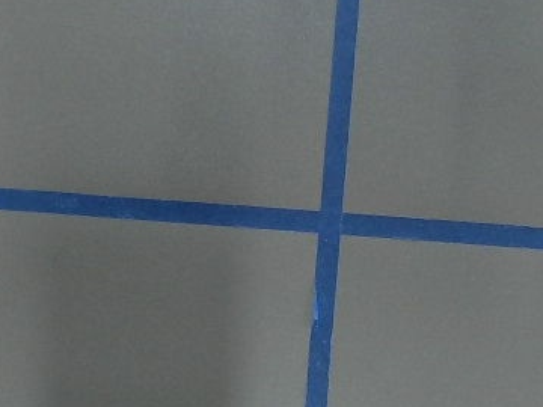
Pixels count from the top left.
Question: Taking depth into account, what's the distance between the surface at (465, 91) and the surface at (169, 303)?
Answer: 16.4 cm

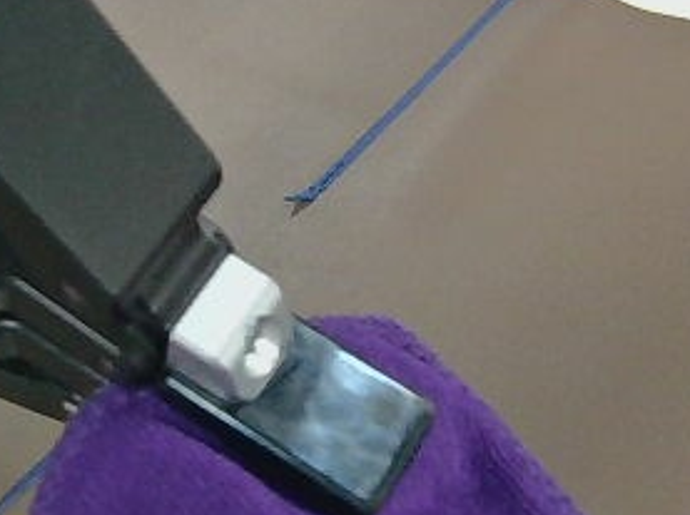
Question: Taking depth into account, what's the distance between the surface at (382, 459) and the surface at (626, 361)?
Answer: 43.9 cm

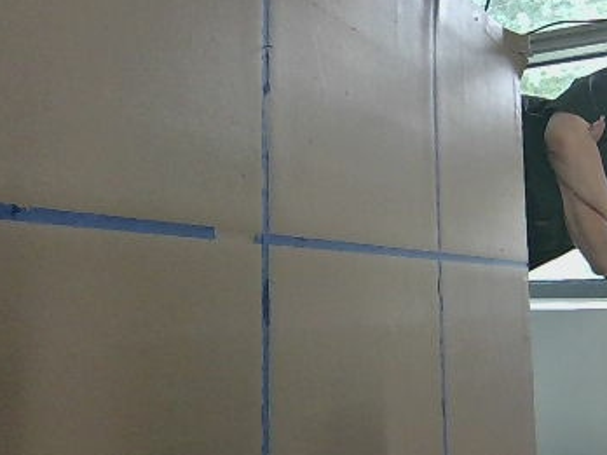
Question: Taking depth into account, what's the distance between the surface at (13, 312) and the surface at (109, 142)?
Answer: 13.7 cm

